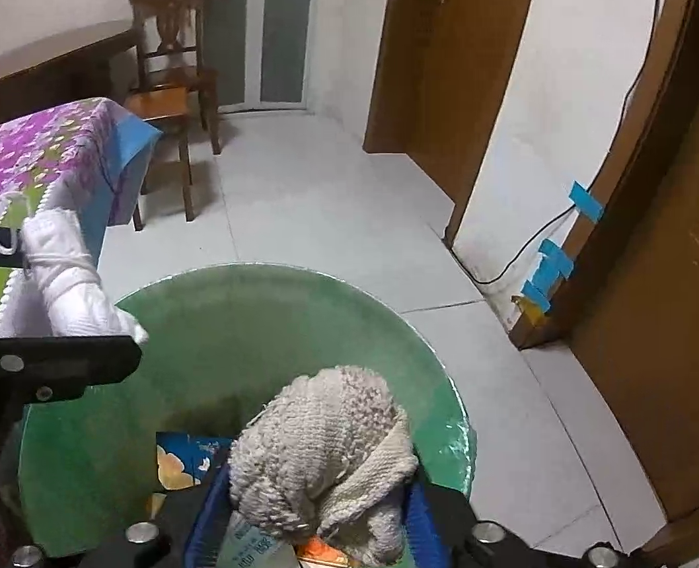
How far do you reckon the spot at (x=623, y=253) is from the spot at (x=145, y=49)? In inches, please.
Looks like 94.9 inches.
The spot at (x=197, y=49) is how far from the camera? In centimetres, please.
The depth is 186.5 centimetres.
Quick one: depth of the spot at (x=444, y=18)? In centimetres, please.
Somewhere near 160.9 centimetres.
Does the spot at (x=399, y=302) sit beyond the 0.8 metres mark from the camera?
Yes
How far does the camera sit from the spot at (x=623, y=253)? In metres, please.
Around 1.051 metres.
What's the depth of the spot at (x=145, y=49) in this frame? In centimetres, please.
Its depth is about 179.5 centimetres.
